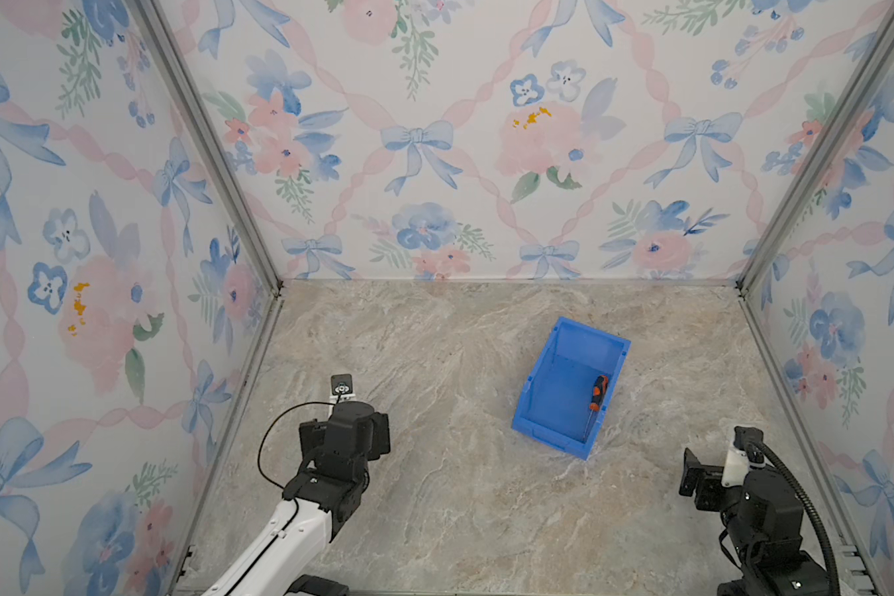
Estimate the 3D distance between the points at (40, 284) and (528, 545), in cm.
77.8
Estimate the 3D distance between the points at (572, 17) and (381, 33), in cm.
31.9
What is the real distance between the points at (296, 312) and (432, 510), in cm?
58.3
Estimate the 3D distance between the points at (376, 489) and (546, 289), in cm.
61.3
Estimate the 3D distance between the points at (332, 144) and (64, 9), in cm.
42.5
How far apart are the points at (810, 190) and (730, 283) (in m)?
0.299
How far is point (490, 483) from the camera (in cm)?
91.3
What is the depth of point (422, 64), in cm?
87.0
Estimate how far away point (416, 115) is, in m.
0.938
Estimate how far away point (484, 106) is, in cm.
92.3
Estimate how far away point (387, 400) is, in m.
1.023
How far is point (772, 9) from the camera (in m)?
0.801
